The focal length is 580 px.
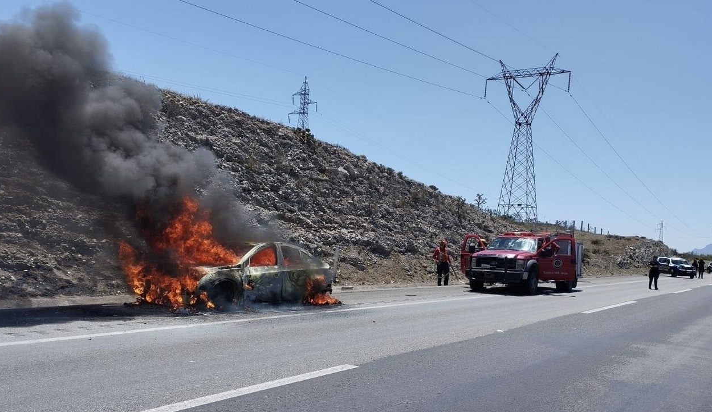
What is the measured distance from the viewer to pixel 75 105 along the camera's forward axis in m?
13.2

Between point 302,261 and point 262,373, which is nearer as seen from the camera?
point 262,373

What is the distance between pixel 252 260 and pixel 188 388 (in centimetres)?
602

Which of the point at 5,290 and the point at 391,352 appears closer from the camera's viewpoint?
the point at 391,352

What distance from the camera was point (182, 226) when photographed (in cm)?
1272

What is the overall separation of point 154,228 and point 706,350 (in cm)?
1100

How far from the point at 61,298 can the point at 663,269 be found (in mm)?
53603

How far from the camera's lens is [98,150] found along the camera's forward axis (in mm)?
12697

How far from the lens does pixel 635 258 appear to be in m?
63.4

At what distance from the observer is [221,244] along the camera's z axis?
12417 millimetres

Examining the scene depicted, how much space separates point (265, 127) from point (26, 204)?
618 inches

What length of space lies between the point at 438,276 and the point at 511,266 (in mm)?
4896

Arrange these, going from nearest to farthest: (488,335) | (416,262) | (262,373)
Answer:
(262,373)
(488,335)
(416,262)

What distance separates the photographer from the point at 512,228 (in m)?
44.7

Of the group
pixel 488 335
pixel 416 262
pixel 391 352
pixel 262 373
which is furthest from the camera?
pixel 416 262

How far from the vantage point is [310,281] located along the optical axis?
13.1 metres

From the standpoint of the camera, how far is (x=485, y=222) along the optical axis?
39.9 m

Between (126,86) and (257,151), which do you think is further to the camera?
(257,151)

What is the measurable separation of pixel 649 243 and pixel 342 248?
68.2 m

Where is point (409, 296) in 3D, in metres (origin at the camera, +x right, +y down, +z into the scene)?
(1.64, 2.77, 17.74)

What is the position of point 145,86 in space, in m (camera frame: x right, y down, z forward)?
(-5.85, -3.33, 16.15)

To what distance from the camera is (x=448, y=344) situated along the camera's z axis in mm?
9051

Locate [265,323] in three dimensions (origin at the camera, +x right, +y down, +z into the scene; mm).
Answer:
(-1602, 2093, 10351)
